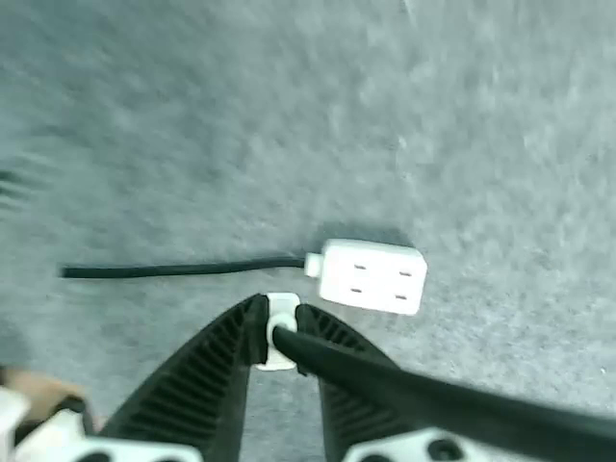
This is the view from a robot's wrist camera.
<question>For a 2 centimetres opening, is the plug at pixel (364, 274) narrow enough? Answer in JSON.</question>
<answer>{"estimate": false}</answer>
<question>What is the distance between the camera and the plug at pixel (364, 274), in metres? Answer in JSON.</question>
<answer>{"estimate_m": 0.213}</answer>
